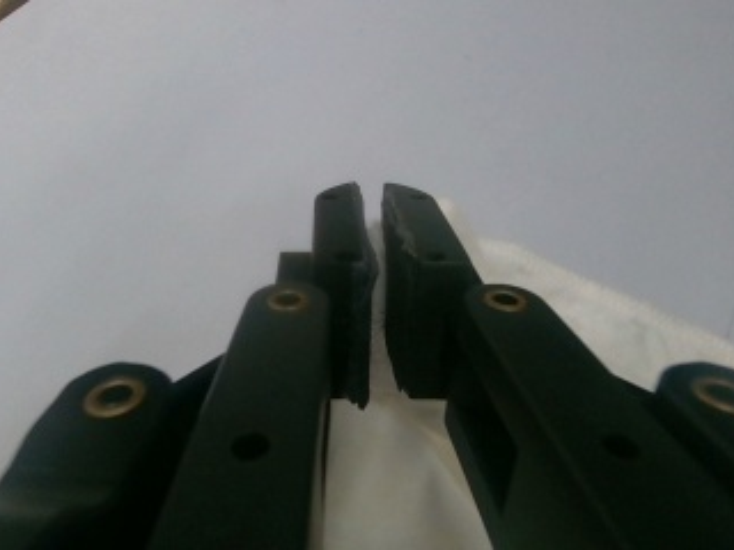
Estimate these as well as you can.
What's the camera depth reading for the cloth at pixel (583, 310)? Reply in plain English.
The depth is 16.7 cm.
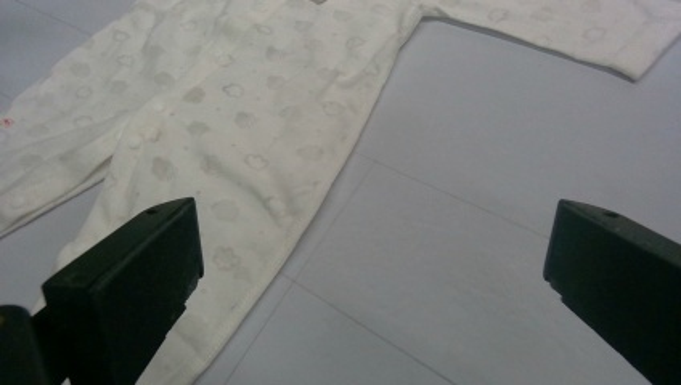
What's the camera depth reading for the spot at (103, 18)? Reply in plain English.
The depth is 35.0 cm.
